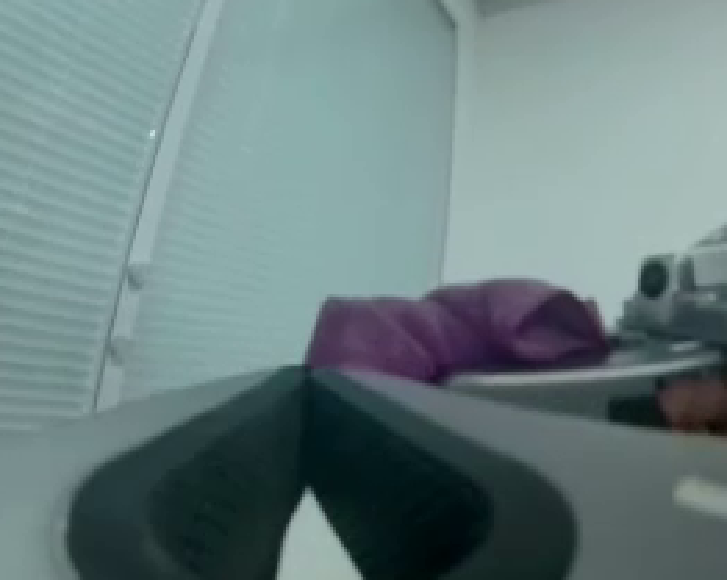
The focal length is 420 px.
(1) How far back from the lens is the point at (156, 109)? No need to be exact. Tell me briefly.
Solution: Looks like 21 in.
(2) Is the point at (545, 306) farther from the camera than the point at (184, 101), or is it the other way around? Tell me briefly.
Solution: The point at (184, 101), by depth.
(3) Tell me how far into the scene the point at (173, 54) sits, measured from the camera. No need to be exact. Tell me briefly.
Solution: 21 in from the camera.
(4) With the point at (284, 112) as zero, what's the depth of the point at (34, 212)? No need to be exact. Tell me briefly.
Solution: Looks like -14 in.
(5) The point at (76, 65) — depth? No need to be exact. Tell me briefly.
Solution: That's 17 in.
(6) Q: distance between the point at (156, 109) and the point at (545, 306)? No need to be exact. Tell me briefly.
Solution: approx 24 in
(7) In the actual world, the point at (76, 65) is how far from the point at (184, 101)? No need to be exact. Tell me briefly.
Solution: I get 7 in.
